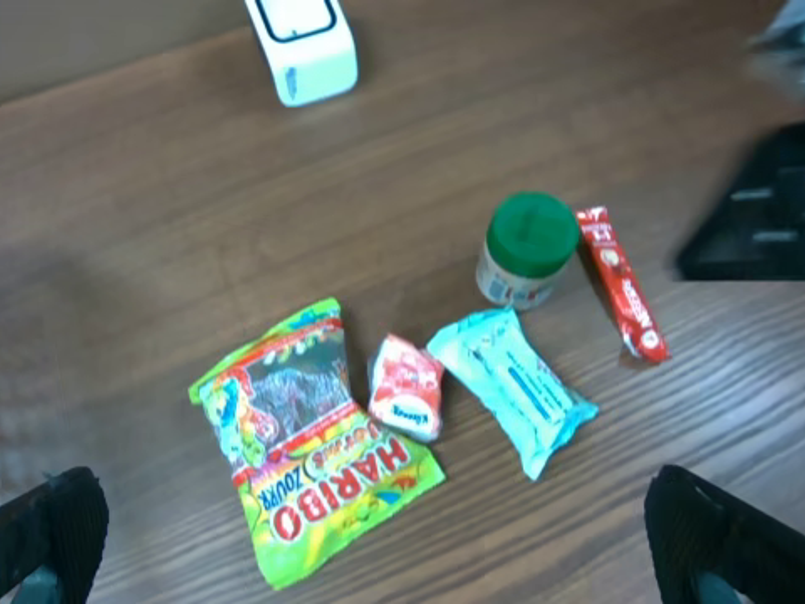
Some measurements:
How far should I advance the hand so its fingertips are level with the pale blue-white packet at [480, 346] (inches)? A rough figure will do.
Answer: about 11 in
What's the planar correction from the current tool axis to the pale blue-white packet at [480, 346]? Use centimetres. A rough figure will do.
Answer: 8 cm right, 14 cm down
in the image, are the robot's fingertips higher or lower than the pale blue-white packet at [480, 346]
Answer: lower
